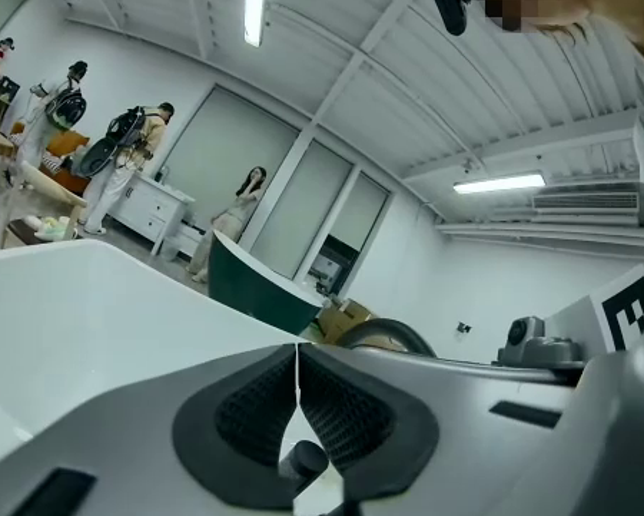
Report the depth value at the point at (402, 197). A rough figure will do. Roughly 366 cm.
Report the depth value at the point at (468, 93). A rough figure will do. Roughly 154 cm.
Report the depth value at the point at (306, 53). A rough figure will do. Roughly 186 cm.
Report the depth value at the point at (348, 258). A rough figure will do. Roughly 379 cm.
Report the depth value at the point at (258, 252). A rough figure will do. Roughly 312 cm.
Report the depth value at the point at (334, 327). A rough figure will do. Roughly 274 cm.
